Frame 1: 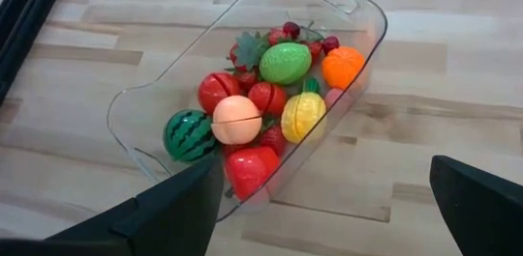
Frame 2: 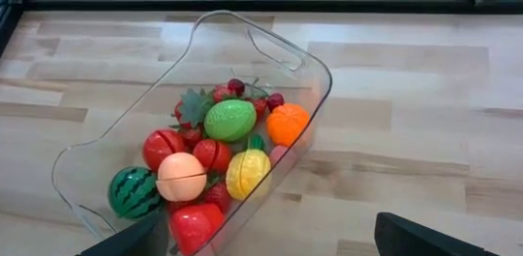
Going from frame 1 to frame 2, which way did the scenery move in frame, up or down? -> down
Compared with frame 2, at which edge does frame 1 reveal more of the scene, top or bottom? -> bottom
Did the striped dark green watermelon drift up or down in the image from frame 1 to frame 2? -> down
